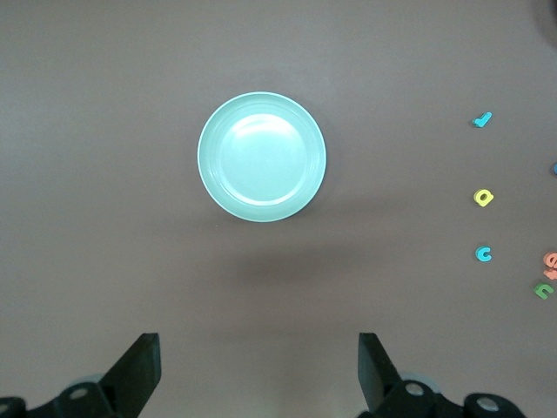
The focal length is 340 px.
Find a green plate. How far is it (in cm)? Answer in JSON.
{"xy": [261, 156], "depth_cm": 53.5}
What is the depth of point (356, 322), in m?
0.596
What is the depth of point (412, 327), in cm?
59.6
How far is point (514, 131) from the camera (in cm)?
52.3
